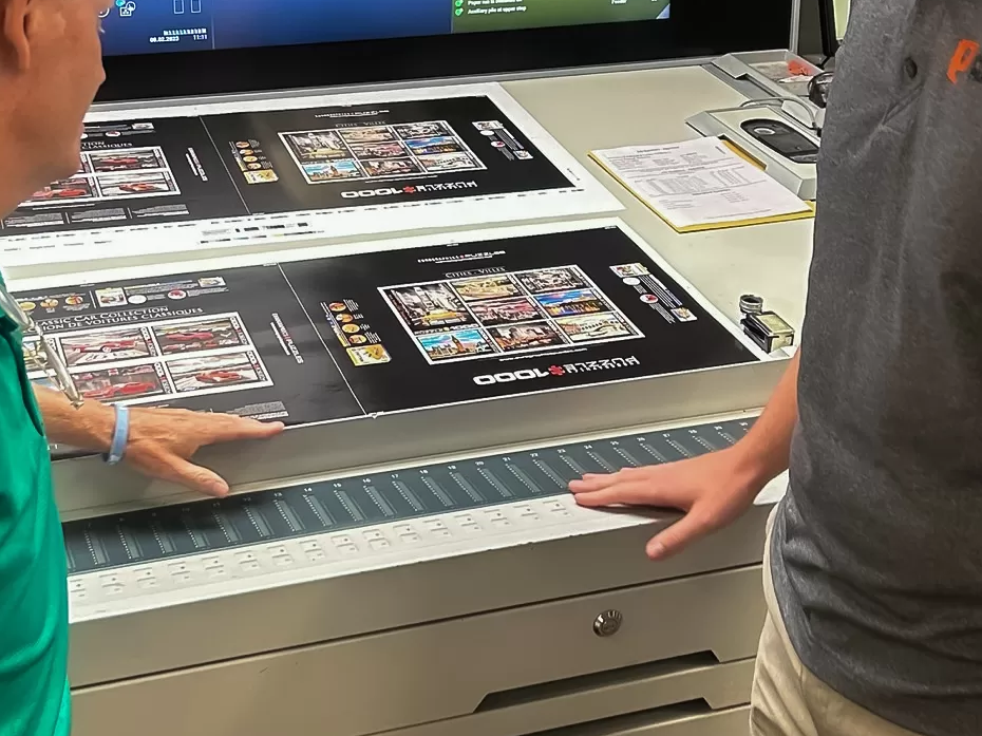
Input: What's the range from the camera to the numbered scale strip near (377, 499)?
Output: 2.05 m.
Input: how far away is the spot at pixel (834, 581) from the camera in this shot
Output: 1.88 m.
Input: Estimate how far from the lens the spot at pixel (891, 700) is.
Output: 1.82 m.
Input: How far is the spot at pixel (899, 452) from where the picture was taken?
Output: 1.78 m.
